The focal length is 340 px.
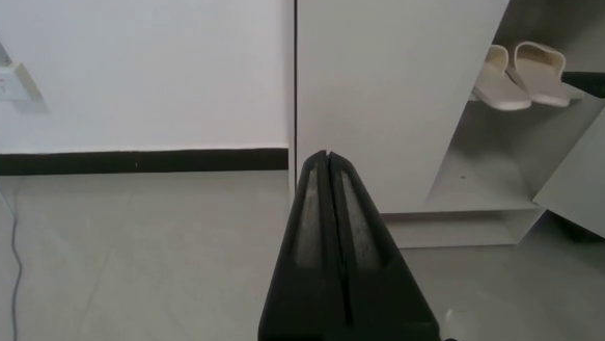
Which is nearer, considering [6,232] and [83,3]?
[83,3]

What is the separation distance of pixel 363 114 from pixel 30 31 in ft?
1.825

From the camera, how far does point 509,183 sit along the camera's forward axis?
596 millimetres

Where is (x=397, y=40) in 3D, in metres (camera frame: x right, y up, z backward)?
(0.098, 0.134, -0.351)

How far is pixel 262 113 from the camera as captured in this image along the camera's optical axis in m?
0.669

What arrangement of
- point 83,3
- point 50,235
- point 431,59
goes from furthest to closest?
point 50,235
point 83,3
point 431,59

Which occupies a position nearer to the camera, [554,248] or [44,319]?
[44,319]

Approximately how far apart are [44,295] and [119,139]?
0.310 meters

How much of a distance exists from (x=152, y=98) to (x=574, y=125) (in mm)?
692

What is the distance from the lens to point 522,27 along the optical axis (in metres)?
0.582

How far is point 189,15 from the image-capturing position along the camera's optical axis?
0.545 m

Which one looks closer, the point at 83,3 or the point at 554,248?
the point at 83,3

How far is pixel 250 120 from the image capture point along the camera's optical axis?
67.9 centimetres

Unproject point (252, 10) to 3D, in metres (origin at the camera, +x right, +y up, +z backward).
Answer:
(-0.080, 0.255, -0.545)

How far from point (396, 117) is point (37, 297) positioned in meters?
0.651

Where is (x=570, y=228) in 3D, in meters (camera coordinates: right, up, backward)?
(0.546, -0.118, -0.686)

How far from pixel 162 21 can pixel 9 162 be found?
0.473m

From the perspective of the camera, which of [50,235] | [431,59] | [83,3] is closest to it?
[431,59]

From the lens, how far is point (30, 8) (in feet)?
1.729

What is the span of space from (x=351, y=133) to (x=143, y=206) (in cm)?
47.7

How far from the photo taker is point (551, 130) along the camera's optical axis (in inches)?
20.96

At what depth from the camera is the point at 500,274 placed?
2.045 feet

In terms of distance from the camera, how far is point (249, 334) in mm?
532
